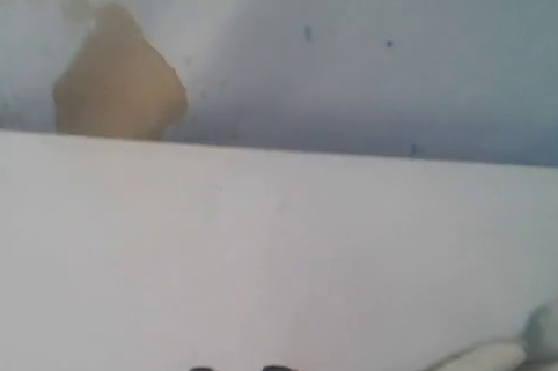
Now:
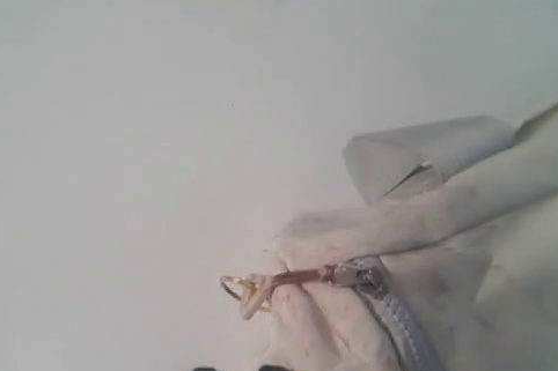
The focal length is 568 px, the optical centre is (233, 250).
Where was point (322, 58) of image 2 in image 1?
[248, 278]
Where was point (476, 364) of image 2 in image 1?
out of view
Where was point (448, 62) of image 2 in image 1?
[368, 290]
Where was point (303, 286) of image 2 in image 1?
out of view
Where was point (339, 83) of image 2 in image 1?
[265, 305]
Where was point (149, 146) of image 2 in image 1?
[60, 366]
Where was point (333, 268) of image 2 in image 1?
out of view
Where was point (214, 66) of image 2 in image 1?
[138, 280]
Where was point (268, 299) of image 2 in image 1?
out of view
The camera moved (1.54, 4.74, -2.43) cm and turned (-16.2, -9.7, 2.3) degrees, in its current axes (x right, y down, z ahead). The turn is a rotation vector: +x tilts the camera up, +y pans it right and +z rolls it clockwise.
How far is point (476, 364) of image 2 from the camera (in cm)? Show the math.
Match in image 1: out of view, so can't triangulate
Estimated depth ≈ 24.8 cm
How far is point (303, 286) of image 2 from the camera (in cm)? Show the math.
Match in image 1: out of view, so can't triangulate
Estimated depth ≈ 24.9 cm
